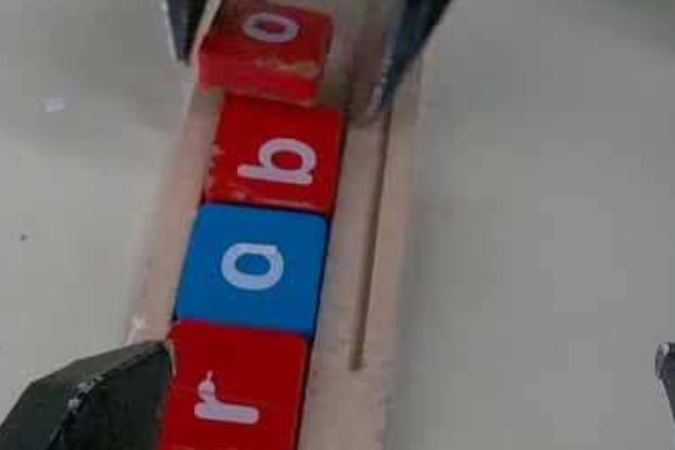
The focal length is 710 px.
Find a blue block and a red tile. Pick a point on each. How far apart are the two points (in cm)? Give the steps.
Blue block: at (254, 260), depth ~ 16.1 cm
Red tile: at (234, 398), depth ~ 14.6 cm
Gap across the image ~ 3.0 cm
Depth gap = 16.1 - 14.6 = 1.5 cm
Straight-line distance = sqrt(gap across the image**2 + depth gap**2) = sqrt(3.0**2 + 1.5**2) = 3.4 cm
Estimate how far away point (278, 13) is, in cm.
18.3
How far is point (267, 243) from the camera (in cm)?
16.2
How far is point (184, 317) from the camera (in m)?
0.154
